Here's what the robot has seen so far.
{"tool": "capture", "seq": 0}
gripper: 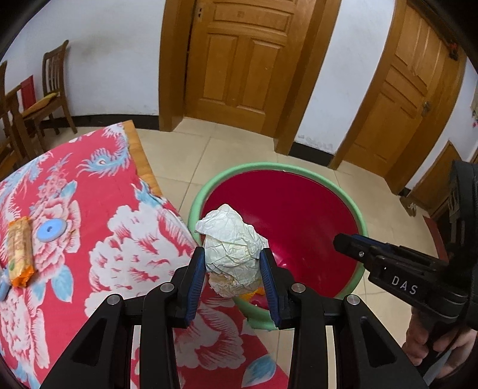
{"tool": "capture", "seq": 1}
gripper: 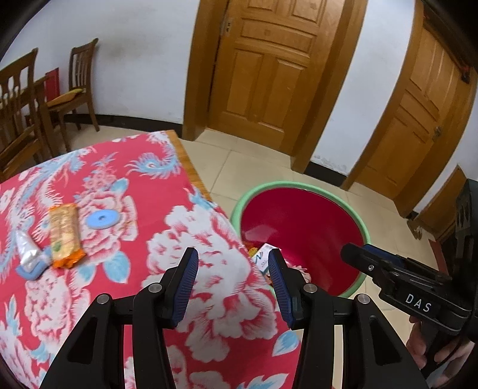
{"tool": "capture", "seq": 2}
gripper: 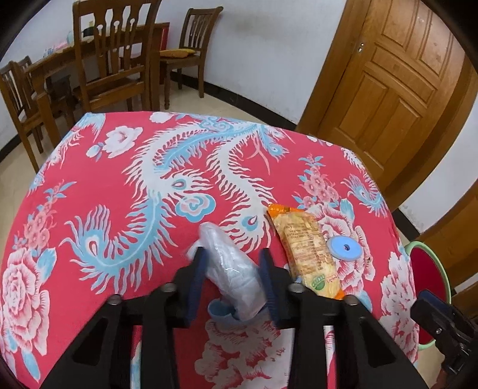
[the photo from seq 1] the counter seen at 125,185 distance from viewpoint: 23.7 centimeters.
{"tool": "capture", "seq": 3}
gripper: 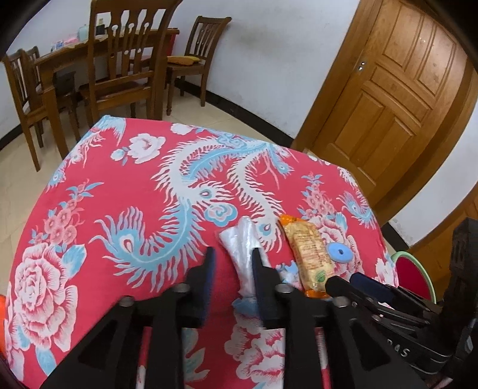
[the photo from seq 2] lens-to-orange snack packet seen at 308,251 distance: 14.2 centimeters.
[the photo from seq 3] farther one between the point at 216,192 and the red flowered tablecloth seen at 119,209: The point at 216,192.
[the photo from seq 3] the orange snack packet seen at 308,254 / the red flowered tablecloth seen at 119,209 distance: 20.7 centimeters.
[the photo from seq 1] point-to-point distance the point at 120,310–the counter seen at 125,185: 22.1 centimeters.
